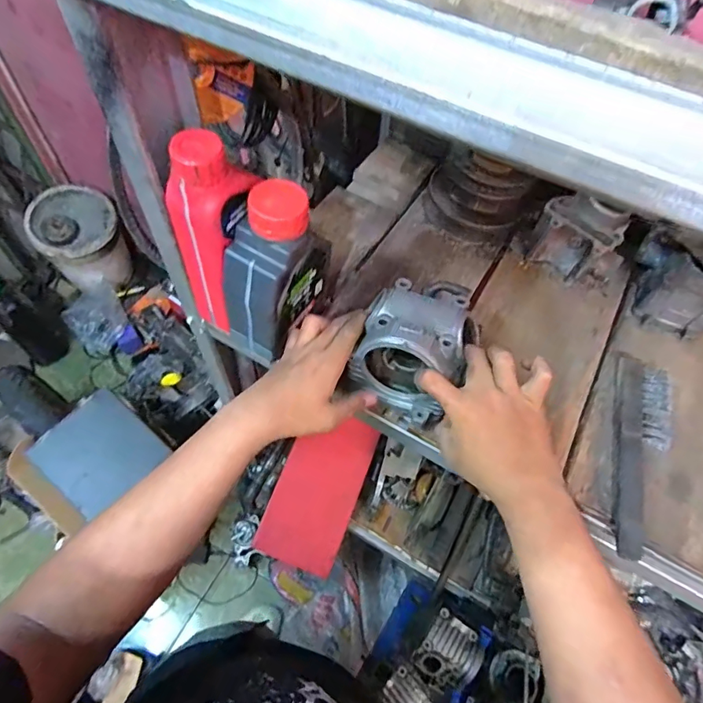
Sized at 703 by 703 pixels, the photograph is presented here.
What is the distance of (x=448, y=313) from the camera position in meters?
0.477

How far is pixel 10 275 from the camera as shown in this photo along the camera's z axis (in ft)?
5.905

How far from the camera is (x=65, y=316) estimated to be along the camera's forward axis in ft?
5.621

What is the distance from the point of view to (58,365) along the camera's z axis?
5.587ft

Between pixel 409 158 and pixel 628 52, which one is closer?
pixel 628 52

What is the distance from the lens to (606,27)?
7.95 inches

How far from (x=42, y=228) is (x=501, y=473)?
1.668 metres

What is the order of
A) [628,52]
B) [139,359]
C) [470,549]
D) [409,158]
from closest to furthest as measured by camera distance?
[628,52]
[409,158]
[470,549]
[139,359]

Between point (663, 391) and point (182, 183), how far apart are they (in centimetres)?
54.2

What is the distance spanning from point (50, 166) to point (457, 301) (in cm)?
179.0

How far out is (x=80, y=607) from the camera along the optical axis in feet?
1.135

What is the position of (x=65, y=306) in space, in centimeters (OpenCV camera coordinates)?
(-108.7, -17.0, 174.6)

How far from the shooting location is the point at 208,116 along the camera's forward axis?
453 mm

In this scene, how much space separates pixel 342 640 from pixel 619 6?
4.107ft

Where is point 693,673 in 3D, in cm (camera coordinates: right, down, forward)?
(65.2, 61.6, 88.0)

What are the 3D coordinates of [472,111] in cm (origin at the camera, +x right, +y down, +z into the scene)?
(5.2, -10.4, 20.7)

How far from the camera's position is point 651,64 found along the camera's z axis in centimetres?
19.8

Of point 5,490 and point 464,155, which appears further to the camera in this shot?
point 5,490

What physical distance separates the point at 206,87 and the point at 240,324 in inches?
8.84

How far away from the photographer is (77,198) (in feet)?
5.063

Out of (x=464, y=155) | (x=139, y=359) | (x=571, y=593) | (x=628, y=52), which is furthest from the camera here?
(x=139, y=359)

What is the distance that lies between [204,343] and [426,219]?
0.369m

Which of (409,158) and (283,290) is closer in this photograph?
(283,290)
